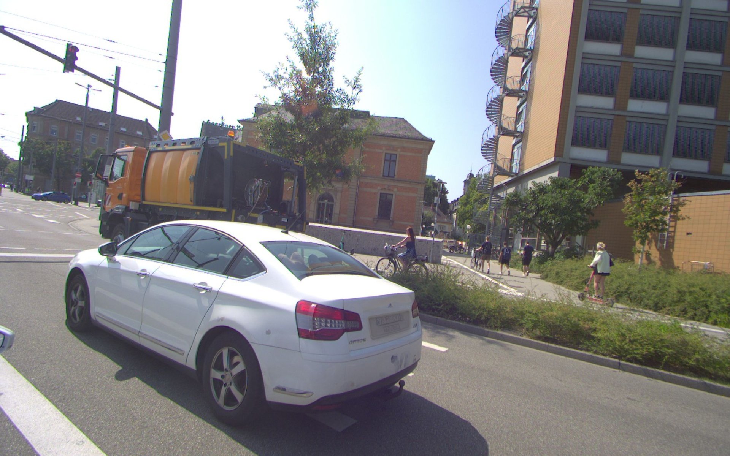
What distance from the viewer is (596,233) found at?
26947mm

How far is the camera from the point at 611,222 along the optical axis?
25583mm

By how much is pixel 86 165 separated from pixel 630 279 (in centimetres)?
8887

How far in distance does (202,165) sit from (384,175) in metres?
37.5

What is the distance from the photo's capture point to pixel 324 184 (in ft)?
37.6

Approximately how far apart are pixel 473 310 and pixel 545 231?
796 inches

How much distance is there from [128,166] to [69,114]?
301 feet

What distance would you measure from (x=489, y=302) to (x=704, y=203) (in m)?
19.0

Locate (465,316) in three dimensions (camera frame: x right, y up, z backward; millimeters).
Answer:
(2052, -1568, -7804)

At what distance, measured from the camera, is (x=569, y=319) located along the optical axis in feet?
21.7

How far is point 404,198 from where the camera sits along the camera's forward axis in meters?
39.0

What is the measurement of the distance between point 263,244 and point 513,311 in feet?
19.7

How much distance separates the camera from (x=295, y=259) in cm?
329

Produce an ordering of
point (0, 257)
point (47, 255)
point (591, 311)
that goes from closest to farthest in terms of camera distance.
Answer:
point (591, 311) < point (0, 257) < point (47, 255)

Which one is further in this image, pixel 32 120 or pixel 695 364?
pixel 32 120

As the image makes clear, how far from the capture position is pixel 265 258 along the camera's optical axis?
3.02 m

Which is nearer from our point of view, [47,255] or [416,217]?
[47,255]

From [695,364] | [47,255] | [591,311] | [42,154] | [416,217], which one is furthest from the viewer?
[42,154]

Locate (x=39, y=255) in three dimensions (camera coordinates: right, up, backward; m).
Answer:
(-8.24, -0.41, -9.46)

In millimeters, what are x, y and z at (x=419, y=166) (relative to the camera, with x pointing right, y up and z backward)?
(5534, 7168, -38913)

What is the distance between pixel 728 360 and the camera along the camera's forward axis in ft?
18.0

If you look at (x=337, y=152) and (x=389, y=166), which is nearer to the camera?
(x=337, y=152)

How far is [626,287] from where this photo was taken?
1295 centimetres
